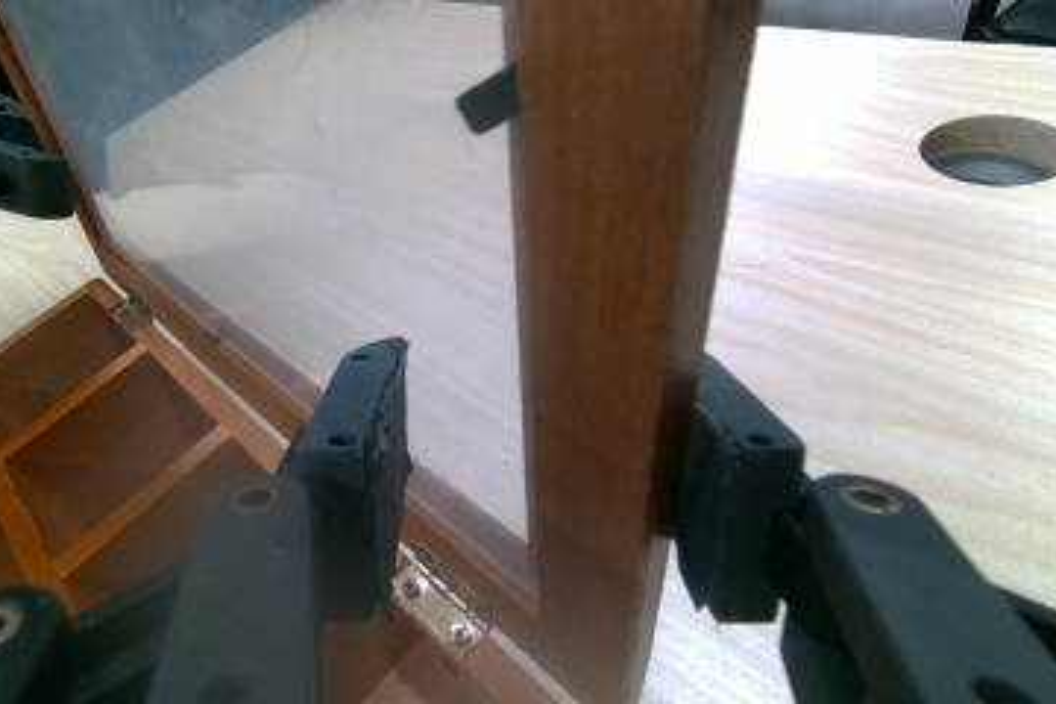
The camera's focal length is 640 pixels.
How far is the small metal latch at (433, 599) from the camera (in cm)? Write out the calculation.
True size ≈ 1.1 cm
Edge pixels: (416, 620), (453, 578)
Apparent size = √((453 - 416)² + (620 - 578)²) = 56 px
Depth = focal length × true size / apparent size = 640 × 1.1 / 56 = 12.6 cm
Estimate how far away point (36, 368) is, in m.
0.255
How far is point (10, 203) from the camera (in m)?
0.222
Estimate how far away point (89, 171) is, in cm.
22.4
